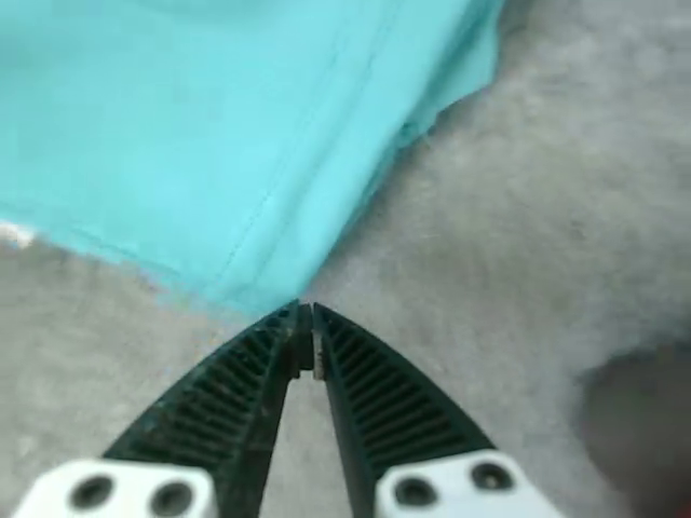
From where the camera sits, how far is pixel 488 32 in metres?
0.11

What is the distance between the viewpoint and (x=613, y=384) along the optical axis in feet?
0.46

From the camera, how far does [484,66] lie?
0.385 ft

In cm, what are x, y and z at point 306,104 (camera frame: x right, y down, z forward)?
(-0.8, -3.7, 12.4)

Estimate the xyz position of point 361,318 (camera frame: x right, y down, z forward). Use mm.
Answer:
(7, 21, 155)

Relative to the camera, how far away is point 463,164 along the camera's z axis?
0.427 ft

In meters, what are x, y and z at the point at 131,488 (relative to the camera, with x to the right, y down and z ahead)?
(-0.030, 0.034, 0.072)

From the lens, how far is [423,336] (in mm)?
157

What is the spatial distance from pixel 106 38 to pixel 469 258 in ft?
0.36

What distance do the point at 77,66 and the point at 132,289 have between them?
67 millimetres

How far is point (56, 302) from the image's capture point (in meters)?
0.16

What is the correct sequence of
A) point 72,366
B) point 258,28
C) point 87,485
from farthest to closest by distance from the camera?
point 72,366 → point 258,28 → point 87,485

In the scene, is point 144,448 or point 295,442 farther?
point 295,442

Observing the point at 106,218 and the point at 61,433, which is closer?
the point at 106,218

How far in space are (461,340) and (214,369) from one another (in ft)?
0.28

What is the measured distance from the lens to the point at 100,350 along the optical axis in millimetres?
169

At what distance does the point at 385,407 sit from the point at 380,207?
0.198 feet

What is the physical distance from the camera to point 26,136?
132 millimetres

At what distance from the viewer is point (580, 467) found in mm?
186

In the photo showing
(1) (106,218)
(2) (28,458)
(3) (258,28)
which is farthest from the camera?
(2) (28,458)

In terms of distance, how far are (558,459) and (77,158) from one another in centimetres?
19.1

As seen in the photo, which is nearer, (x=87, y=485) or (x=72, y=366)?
(x=87, y=485)

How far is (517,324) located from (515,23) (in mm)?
87
